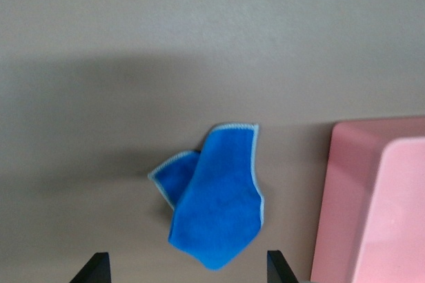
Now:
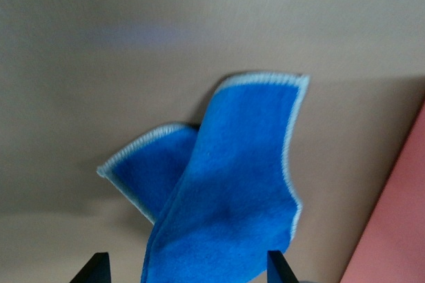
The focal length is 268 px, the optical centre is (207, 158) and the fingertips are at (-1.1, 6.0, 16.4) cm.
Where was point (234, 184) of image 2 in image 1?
[222, 184]
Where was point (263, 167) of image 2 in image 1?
[240, 176]
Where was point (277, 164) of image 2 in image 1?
[248, 174]
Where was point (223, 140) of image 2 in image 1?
[214, 158]
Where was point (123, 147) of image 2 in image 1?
[161, 162]
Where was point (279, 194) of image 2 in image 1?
[249, 191]
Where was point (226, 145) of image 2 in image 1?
[216, 161]
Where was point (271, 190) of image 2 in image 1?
[245, 189]
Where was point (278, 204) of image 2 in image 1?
[248, 195]
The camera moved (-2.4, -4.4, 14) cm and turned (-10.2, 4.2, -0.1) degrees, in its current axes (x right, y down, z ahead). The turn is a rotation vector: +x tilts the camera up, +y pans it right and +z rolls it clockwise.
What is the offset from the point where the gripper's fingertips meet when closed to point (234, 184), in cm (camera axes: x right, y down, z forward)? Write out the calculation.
In image 1: (222, 184)
Lens distortion: small
With the camera's turn undone = (222, 184) rotated by (10.2, -4.2, 0.1) degrees = (202, 136)
Disparity in y = 136 - 184 = -48 px
Pixels from centre = 136 - 158 = -22 px
Depth = (focal length * move down - pixels from centre * move ahead) / disparity = (268 * (-4.4) - (-22) * 14) / (-48) = (-1179.2 - (-308)) / (-48) = -871.2 / (-48) = 18.2 cm
Right of the camera = (x - centre x) * depth / focal length = (234 - 207) * 18.2 / 268 = 1.8 cm
Down from the camera = (y - centre y) * depth / focal length = (184 - 158) * 18.2 / 268 = 1.8 cm
Offset = (right, down, depth) - fingertips = (1.8, 1.8, 18.2) - (-1.1, 6.0, 16.4) = (2.9, -4.2, 1.8) cm
If I closed now, would that point be between the fingertips? no
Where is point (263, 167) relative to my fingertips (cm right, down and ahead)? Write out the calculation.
In image 1: (240, 176)
Lens distortion: small
With the camera's turn undone = (240, 176) rotated by (10.2, -4.2, 0.1) degrees = (220, 128)
Disparity in x = 220 - 263 = -43 px
Pixels from centre = 220 - 207 = 13 px
Depth = (focal length * move right - pixels from centre * move ahead) / disparity = (268 * (-2.4) - 13 * 14) / (-43) = (-643.2 - 182) / (-43) = -825.2 / (-43) = 19.2 cm
Right of the camera = (x - centre x) * depth / focal length = (263 - 207) * 19.2 / 268 = 4.0 cm
Down from the camera = (y - centre y) * depth / focal length = (167 - 158) * 19.2 / 268 = 0.6 cm
Offset = (right, down, depth) - fingertips = (4.0, 0.6, 19.2) - (-1.1, 6.0, 16.4) = (5.1, -5.4, 2.8) cm
If I closed now, would that point be between the fingertips? no
